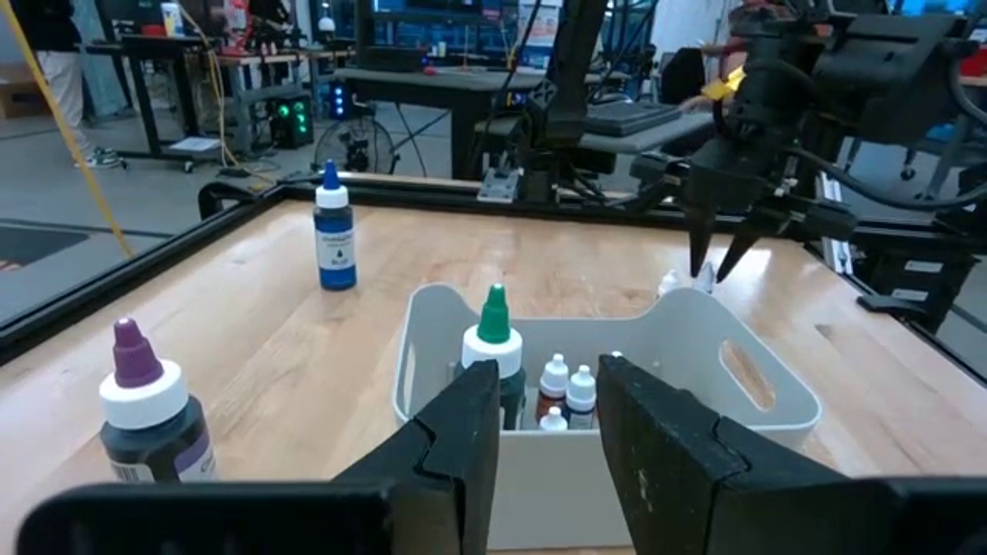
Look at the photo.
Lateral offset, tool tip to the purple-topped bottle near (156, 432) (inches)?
Estimate: 5.4 inches left.
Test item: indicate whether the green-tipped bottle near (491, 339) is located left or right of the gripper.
Left.
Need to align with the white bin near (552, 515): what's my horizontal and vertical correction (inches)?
0.6 inches right and 4.8 inches down in the end effector's frame.
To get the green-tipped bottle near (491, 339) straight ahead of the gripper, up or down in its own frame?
In the gripper's own frame, pointing straight at the green-tipped bottle near (491, 339) requires the gripper to move down.
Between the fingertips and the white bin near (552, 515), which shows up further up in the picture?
The fingertips are further up in the picture.
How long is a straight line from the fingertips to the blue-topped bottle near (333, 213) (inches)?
My estimate: 14.3 inches.
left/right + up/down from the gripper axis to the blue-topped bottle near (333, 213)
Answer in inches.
The alignment correction needed for the blue-topped bottle near (333, 213) in the gripper frame is 6.0 inches left and 1.4 inches down.
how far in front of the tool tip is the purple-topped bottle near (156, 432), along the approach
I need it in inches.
About 2.3 inches along the axis.
